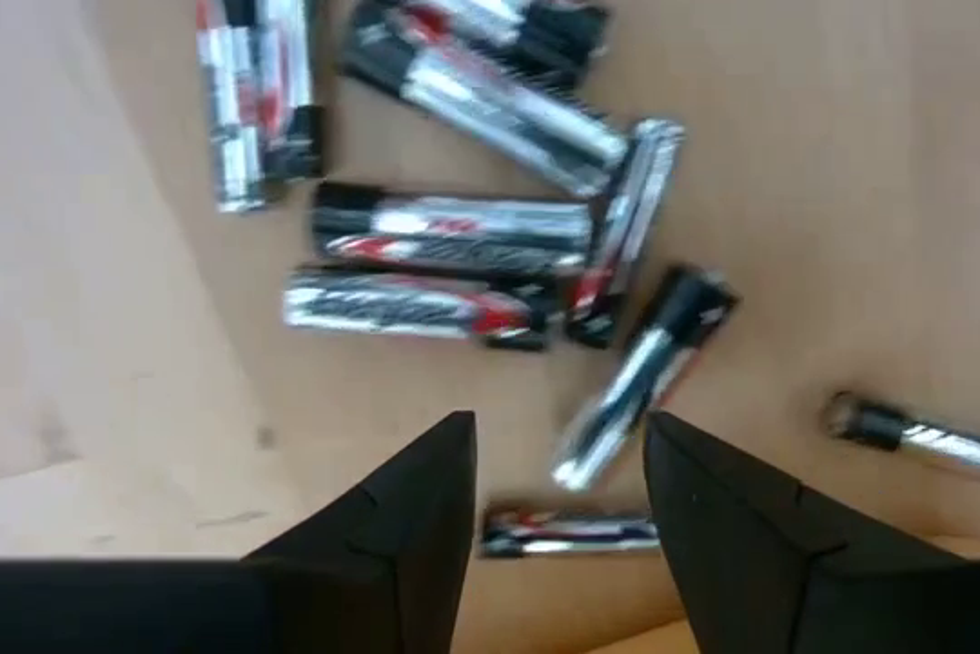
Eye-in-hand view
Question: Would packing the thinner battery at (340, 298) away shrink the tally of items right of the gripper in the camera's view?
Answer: No.

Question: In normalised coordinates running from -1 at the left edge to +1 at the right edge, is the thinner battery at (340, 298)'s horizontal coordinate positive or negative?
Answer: Negative.

